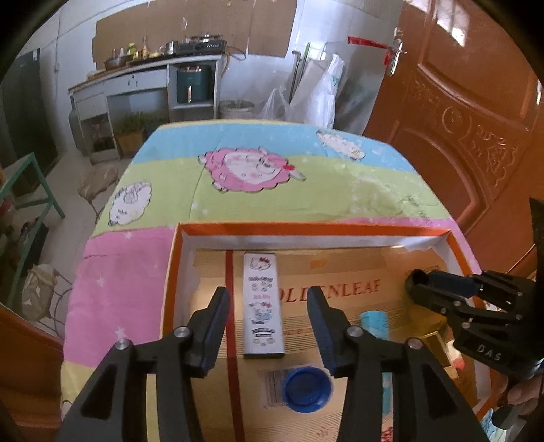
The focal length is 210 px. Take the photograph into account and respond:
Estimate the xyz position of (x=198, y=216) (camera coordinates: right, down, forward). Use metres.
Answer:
(-0.069, -0.020, 0.193)

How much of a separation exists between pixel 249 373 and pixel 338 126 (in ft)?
5.06

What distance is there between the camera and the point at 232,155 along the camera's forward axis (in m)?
0.27

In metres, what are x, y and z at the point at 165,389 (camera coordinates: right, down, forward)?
(-0.032, 0.047, 0.045)

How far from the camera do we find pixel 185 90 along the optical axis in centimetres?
110.2

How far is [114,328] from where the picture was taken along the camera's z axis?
0.367 feet

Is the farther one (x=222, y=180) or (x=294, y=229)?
(x=222, y=180)

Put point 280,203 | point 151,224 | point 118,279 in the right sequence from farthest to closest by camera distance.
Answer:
point 280,203 > point 151,224 > point 118,279

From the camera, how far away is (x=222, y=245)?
0.16 metres

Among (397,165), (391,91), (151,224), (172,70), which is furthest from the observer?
(172,70)

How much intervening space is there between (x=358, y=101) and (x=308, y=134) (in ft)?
3.84

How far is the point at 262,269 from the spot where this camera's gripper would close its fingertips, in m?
0.02

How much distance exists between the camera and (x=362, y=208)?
233 mm

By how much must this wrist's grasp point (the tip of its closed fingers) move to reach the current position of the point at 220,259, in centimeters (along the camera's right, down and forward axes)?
(-3.9, -1.7, 3.2)

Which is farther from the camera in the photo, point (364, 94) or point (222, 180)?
point (364, 94)

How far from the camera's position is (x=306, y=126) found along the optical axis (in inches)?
14.74

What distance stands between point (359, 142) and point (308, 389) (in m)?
0.44

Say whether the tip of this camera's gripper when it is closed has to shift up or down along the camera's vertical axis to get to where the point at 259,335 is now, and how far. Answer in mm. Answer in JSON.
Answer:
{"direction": "down", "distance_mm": 24}

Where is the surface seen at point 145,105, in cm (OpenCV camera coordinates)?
(-101.5, -107.9, 122.6)

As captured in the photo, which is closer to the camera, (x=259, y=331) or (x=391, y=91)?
(x=259, y=331)

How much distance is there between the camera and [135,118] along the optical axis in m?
1.24

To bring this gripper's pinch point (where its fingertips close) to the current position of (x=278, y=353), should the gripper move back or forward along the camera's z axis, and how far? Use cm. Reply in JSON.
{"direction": "back", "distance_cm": 2.1}

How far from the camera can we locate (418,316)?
146 mm

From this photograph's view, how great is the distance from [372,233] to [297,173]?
12.9 centimetres

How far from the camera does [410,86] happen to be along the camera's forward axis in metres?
0.49

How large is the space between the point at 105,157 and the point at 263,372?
76.42 inches
